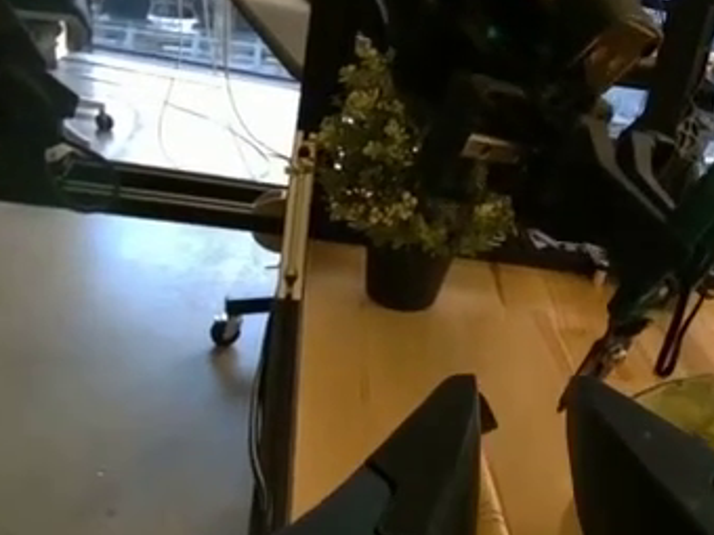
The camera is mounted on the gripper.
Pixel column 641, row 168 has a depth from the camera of 30.3 cm.
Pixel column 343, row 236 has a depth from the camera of 66.6 cm.
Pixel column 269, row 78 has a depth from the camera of 361.9 cm.
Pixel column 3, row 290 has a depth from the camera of 185.8 cm.
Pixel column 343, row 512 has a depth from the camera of 6.4 cm.
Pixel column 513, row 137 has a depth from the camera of 30.2 cm.
